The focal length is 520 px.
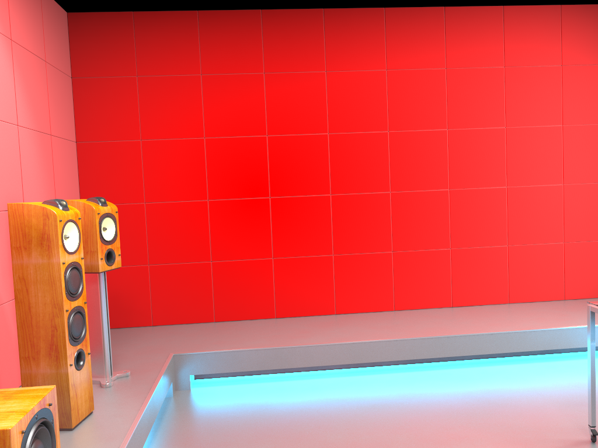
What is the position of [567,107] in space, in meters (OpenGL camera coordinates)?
(2.27, 0.98, -4.38)

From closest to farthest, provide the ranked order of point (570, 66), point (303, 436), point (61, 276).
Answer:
point (61, 276), point (303, 436), point (570, 66)

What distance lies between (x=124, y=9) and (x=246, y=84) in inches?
43.3

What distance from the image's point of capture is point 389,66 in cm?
423

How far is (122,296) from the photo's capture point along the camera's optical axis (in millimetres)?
4162

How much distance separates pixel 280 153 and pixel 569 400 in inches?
104

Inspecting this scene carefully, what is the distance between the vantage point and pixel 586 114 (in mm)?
4395

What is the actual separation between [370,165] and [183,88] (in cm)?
163

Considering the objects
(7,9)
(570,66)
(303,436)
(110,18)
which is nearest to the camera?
(303,436)

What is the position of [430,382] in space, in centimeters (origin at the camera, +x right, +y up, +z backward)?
(86, -104, -340)

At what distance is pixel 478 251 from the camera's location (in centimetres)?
439

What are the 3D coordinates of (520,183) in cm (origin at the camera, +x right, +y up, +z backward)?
(187, 34, -438)

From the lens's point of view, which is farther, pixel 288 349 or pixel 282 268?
pixel 282 268

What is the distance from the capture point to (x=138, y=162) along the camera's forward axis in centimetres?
411

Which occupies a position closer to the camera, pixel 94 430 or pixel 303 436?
pixel 94 430

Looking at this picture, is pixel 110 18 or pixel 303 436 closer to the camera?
pixel 303 436

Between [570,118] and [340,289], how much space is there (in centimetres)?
243

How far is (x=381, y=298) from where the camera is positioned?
4.34 meters

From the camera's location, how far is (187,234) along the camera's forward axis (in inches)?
164

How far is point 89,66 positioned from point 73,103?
0.32 m

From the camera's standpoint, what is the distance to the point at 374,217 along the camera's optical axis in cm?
430

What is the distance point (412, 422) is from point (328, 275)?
5.40 feet

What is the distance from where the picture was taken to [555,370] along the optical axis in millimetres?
3509
